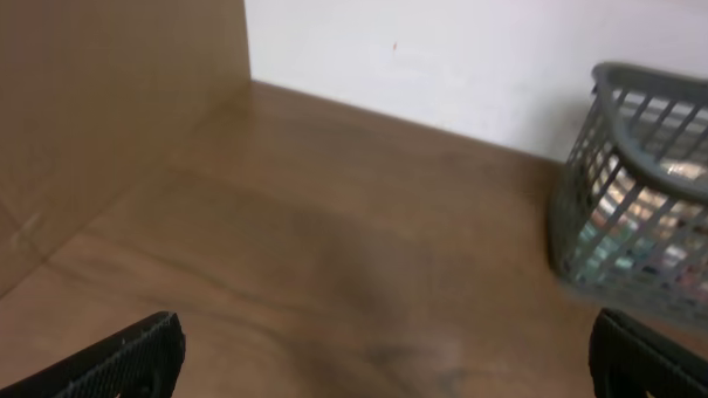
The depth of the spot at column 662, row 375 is 6.9 cm.
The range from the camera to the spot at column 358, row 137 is 84.8 cm.
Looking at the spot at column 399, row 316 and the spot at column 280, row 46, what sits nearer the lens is the spot at column 399, row 316.
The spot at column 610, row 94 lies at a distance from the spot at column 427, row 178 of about 34.9 cm.
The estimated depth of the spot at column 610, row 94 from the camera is 49.6 cm.
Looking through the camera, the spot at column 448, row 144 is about 85.8 cm away.
